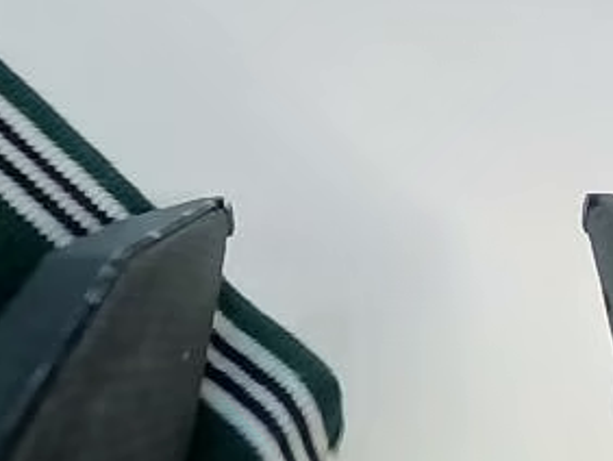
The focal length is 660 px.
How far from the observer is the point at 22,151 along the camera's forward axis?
0.096 metres

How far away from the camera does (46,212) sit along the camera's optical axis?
95 mm

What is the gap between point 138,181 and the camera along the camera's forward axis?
10.1cm

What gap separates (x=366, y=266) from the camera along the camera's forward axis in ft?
0.376

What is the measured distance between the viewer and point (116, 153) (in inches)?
4.01

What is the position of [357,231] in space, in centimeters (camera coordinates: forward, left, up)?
(11.7, -0.9, 0.0)

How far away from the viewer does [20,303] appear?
2.78 inches

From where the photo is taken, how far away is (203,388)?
0.093 meters

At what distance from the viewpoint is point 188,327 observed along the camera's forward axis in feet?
0.281

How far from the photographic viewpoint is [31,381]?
60 millimetres

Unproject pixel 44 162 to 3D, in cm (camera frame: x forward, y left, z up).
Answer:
(9.7, 3.6, 1.0)

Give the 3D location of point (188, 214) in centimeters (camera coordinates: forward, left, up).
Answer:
(8.9, 1.5, 0.2)
